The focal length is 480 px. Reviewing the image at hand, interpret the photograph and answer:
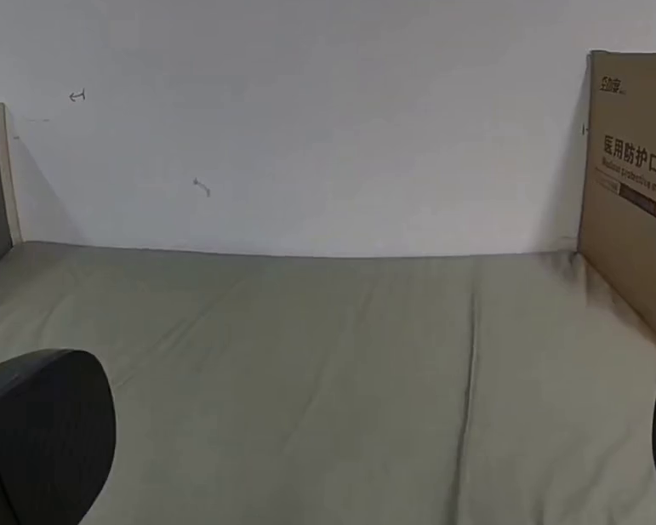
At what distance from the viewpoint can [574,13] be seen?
90.1cm

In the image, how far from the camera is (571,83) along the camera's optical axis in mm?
975

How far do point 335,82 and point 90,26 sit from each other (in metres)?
0.641

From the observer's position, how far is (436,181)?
3.603 ft

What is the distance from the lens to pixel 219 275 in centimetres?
108.0

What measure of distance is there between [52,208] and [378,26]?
39.14 inches

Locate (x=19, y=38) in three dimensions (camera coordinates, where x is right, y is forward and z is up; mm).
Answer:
(-852, 1039, 532)

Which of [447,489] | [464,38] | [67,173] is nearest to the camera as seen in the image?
[447,489]

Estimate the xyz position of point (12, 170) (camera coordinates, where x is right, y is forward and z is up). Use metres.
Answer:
(-0.904, 1.187, 0.201)

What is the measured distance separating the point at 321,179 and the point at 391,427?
2.127 ft

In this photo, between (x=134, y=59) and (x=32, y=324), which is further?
(x=134, y=59)

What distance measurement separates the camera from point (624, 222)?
88.0 centimetres

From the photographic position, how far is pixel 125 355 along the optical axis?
30.51 inches

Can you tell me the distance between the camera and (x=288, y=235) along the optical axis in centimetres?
117.8

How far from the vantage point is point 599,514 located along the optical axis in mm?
445

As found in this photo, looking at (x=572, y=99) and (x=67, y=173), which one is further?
(x=67, y=173)

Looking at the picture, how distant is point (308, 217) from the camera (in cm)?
115.6

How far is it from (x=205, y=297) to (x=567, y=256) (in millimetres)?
848

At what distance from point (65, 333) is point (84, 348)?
73 mm

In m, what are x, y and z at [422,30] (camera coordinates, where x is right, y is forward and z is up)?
(0.206, 0.957, 0.506)

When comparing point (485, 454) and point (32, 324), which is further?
point (32, 324)

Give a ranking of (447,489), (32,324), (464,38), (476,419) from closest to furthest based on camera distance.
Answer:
(447,489)
(476,419)
(32,324)
(464,38)

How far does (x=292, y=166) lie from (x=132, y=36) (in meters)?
0.506
